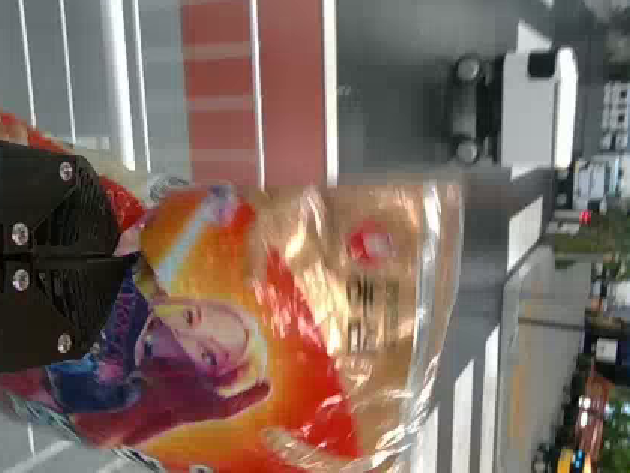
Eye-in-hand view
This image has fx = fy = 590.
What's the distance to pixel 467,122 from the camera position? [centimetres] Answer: 409.2 cm
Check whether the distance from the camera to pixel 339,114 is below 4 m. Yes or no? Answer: yes
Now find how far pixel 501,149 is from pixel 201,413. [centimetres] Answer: 397.6 cm
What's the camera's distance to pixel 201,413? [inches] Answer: 7.0 in
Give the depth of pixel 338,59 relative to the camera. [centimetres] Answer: 261.2 cm
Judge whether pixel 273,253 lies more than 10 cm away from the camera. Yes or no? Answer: yes
